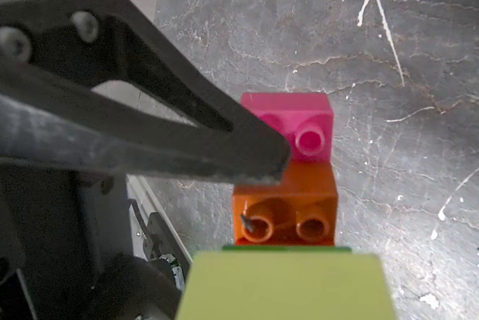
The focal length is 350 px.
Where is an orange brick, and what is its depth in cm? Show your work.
Position in the image: (289, 213)
Opposite edges: (233, 203), (337, 203)
Size in the image = 337 - 233 = 104 px
Actual size: about 3.0 cm
Distance = focal length * actual size / size in the image = 350 * 3.0 / 104 = 10.1 cm
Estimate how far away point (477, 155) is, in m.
0.20
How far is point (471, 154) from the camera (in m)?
0.20
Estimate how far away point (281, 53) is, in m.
0.31
